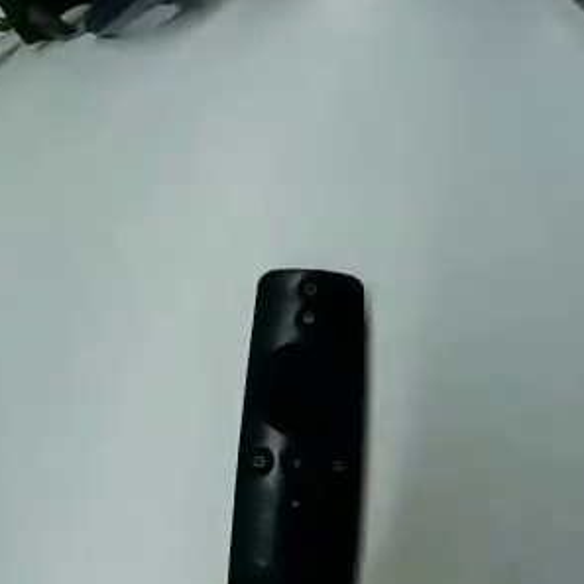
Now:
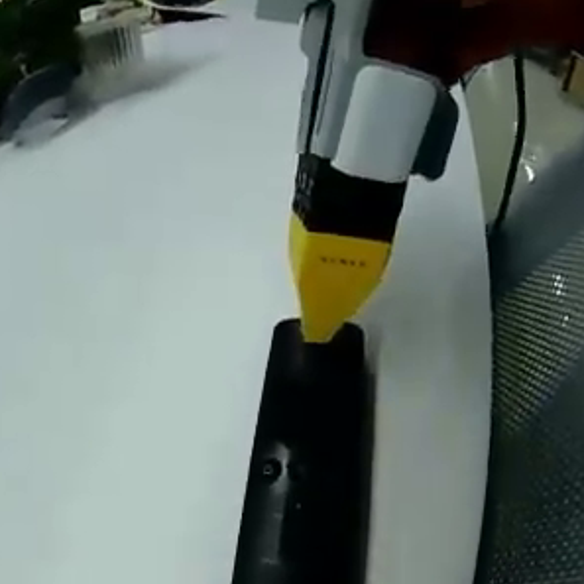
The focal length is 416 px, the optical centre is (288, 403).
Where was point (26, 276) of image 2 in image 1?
[391, 290]
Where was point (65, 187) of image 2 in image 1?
[320, 118]
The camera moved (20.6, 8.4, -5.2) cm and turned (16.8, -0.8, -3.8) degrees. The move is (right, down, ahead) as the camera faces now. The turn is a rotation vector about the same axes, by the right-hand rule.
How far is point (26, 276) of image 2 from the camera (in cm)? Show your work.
Same point in image 1: (391, 290)
Lens distortion: too large to triangulate
Depth by eye ≈ 21.2 cm
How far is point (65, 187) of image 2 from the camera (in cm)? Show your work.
Same point in image 1: (320, 118)
Lens distortion: too large to triangulate
Depth by eye ≈ 26.5 cm
